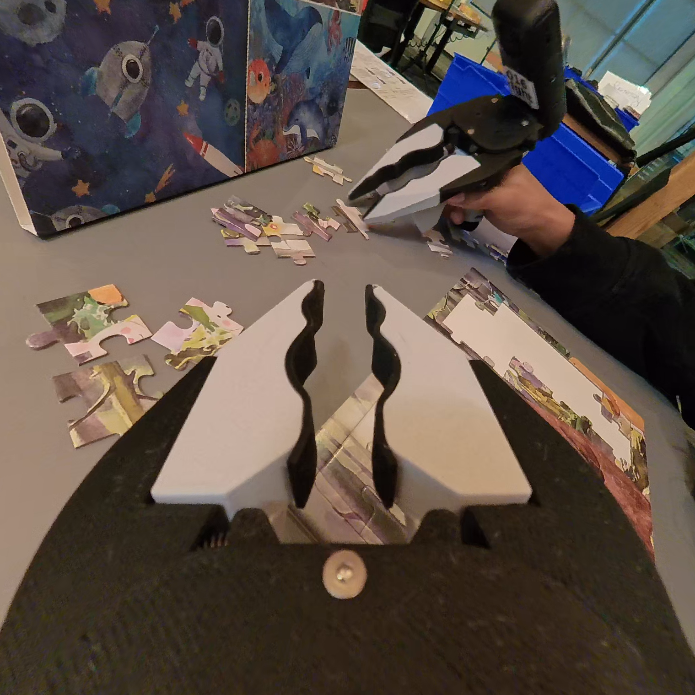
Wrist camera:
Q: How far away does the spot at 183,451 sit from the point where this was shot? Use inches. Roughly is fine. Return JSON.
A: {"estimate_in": 3}
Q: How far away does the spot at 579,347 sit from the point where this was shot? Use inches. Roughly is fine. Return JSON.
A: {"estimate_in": 15}
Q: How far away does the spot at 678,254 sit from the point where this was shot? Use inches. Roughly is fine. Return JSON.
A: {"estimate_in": 182}
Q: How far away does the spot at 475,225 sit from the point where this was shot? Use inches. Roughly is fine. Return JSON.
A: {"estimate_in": 15}
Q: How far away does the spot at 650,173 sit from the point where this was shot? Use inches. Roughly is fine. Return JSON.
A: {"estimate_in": 174}
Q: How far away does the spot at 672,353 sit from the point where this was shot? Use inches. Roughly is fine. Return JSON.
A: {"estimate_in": 15}
